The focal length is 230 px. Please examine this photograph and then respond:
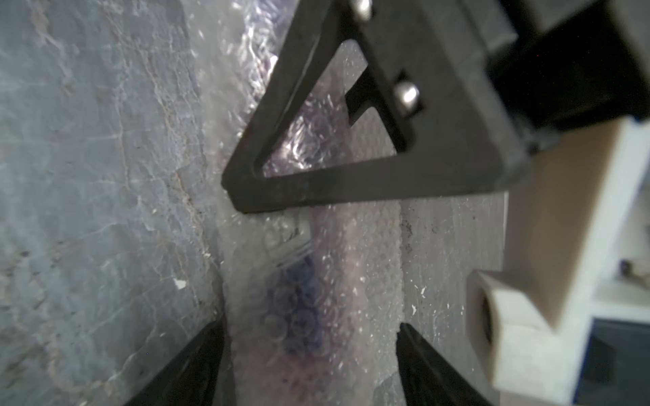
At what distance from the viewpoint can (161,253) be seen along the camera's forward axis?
0.348 ft

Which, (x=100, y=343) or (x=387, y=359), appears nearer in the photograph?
(x=100, y=343)

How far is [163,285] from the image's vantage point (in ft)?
0.350

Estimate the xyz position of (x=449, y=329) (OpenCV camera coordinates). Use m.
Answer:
(0.174, 0.152, 0.294)

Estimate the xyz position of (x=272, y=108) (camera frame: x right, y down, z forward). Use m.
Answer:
(-0.013, -0.027, 0.070)

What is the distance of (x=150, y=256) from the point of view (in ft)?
0.340

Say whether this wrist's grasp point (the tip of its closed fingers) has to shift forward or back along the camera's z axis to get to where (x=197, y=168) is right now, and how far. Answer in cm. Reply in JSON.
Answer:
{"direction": "forward", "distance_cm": 2.0}

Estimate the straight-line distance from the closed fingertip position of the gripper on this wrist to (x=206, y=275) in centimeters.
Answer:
6.3

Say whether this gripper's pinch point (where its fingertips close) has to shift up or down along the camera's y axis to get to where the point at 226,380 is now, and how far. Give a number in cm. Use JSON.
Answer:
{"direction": "down", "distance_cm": 3.8}

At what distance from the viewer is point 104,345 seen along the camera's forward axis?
0.094 meters

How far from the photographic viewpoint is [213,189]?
0.392ft

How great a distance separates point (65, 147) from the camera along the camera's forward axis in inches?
3.44

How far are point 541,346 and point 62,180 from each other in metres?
0.166

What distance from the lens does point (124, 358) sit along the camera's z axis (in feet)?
0.323

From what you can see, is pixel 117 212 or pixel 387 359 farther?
pixel 387 359

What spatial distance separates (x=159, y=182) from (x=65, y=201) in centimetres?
3.1

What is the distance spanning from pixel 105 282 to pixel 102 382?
0.128ft

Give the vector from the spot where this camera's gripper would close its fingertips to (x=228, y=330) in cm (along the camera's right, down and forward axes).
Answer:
(-4.7, 1.2, 2.6)

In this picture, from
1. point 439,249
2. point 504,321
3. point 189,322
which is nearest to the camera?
point 504,321

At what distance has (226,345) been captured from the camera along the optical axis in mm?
122

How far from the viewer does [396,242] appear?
220 mm

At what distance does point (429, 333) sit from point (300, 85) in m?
0.295

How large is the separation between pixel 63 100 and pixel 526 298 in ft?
0.574

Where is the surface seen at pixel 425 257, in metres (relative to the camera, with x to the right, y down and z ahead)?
(0.124, 0.057, 0.255)

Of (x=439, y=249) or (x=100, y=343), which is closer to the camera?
(x=100, y=343)

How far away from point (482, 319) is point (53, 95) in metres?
0.177

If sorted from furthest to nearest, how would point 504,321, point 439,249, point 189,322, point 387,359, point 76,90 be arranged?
point 439,249
point 387,359
point 189,322
point 76,90
point 504,321
